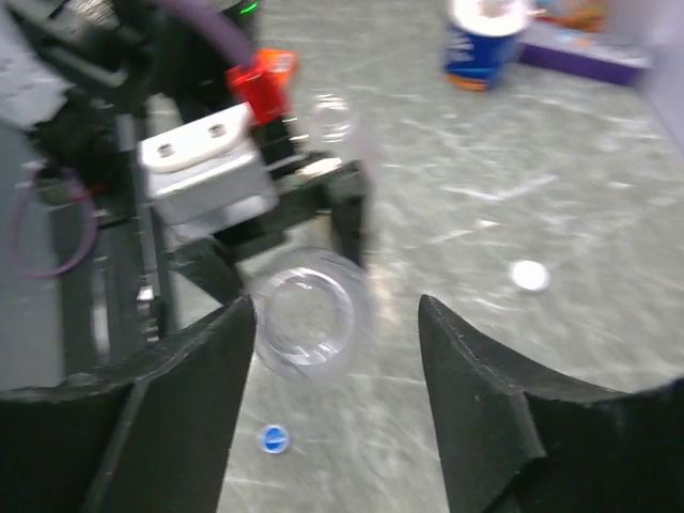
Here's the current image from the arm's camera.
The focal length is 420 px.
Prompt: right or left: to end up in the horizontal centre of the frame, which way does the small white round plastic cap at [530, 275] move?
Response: left

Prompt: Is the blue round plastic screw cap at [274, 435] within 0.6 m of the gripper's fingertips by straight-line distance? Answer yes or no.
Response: Yes.

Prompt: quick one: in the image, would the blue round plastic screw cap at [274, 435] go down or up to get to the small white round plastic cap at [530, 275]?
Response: up

